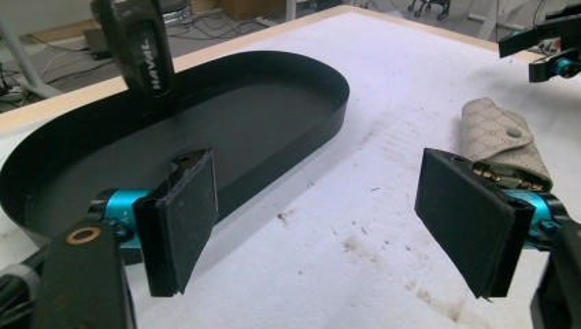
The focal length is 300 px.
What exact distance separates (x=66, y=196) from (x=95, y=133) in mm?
69

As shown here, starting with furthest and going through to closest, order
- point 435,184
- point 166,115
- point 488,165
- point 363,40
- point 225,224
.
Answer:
point 363,40 → point 166,115 → point 488,165 → point 225,224 → point 435,184

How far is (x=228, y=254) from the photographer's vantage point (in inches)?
7.32

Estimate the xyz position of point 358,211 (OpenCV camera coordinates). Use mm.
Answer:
(49, 34, 217)

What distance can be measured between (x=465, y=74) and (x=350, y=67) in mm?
162

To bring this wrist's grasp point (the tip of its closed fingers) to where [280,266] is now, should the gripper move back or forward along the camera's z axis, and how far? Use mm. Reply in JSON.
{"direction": "forward", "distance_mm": 69}

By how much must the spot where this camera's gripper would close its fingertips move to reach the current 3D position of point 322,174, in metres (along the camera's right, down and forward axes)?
(0.017, 0.001, 0.131)

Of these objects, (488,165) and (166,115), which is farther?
(166,115)

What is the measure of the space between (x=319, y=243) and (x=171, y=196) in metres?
0.14

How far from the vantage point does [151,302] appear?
162 mm

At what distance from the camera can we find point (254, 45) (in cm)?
43.9

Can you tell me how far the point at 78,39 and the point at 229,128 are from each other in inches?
90.02

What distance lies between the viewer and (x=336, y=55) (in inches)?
16.83

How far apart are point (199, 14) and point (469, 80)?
2.50 m

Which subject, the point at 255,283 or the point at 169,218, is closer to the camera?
the point at 169,218

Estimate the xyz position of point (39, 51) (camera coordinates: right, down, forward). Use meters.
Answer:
(-1.524, -0.686, 1.787)

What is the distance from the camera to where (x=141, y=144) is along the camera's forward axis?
259mm

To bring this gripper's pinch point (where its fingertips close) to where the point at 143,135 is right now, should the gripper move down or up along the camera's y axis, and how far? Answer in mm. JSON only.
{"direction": "up", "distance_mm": 34}

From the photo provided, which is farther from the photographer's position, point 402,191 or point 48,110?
point 48,110

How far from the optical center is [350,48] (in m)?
0.45

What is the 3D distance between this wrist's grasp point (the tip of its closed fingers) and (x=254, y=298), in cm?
9.2

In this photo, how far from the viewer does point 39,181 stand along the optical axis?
216mm

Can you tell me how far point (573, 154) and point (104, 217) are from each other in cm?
38.7

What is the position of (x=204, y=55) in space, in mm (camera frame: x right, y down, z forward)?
(-130, -165, 449)

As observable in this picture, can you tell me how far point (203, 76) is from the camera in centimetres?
31.7

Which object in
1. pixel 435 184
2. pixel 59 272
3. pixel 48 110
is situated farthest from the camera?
pixel 48 110

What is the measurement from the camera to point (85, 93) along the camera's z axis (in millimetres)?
349
